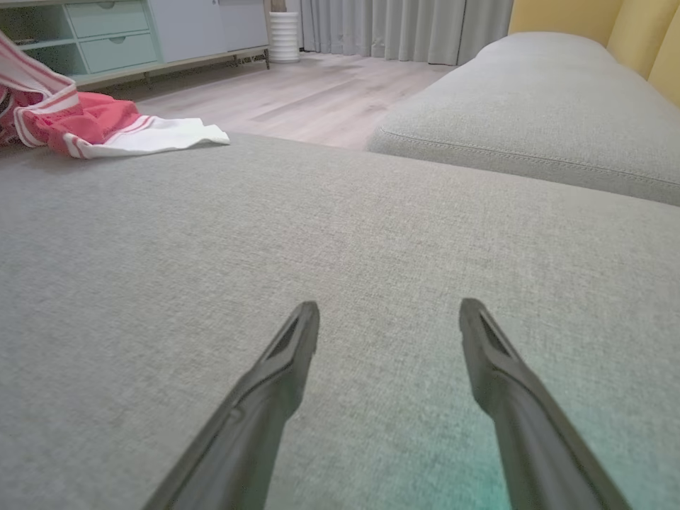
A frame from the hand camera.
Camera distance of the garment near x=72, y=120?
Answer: 34.0cm.
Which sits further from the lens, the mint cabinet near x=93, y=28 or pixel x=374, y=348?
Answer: The mint cabinet near x=93, y=28.
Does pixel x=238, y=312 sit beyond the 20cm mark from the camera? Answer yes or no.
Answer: No.
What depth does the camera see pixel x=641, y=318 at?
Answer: 14.0cm.
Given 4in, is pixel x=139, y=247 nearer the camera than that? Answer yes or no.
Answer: No.
